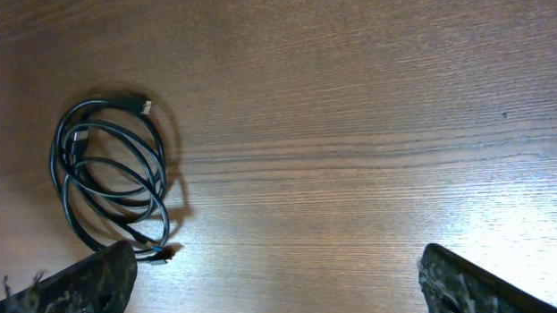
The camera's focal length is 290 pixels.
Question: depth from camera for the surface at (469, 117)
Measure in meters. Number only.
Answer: 0.208

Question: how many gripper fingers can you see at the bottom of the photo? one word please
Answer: two

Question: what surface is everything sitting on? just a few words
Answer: a brown wood-grain surface

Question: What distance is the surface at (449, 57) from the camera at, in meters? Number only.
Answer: 0.200

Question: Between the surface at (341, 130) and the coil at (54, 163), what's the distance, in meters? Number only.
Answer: 0.304

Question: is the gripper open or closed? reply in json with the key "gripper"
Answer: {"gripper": "open"}

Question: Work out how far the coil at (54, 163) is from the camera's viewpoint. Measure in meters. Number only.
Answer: 0.310

